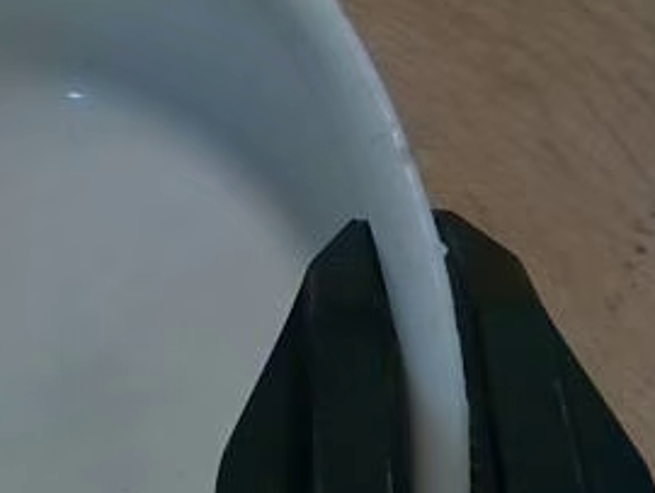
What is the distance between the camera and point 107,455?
0.13 metres

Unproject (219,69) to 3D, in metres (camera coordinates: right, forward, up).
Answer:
(-0.013, 0.116, 0.021)

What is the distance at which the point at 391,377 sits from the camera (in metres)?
0.08

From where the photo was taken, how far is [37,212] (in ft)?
0.45

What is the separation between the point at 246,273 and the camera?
12.7 centimetres

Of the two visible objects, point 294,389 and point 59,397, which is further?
point 59,397

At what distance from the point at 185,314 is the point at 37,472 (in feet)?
0.10

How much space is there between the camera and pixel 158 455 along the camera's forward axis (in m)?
0.13

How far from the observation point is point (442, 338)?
7.7cm

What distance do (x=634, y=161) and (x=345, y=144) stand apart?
153mm

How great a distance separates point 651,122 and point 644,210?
0.02 m

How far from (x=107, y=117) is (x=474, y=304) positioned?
70 millimetres

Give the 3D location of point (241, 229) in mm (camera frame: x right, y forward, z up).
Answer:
(-11, 126, 2)

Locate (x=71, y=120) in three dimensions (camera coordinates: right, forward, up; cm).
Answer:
(-3.6, 13.5, 1.8)

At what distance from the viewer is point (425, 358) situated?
0.252 ft

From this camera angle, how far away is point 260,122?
116mm

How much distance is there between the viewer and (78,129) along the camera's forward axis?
13.5 centimetres

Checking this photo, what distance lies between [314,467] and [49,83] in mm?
82

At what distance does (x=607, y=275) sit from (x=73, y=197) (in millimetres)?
126

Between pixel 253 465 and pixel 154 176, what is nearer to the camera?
pixel 253 465

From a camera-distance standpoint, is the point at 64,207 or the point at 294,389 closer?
the point at 294,389
